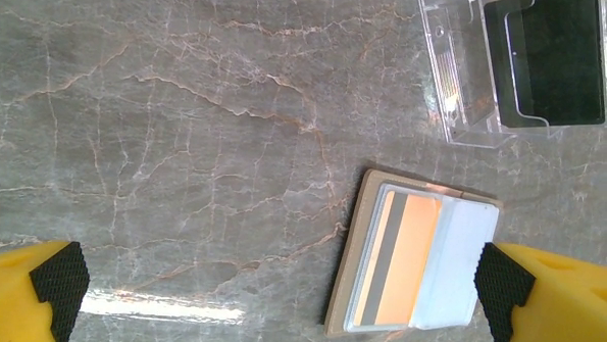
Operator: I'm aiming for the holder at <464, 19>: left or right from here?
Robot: right
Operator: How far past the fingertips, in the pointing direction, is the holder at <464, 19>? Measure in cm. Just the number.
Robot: 21.1
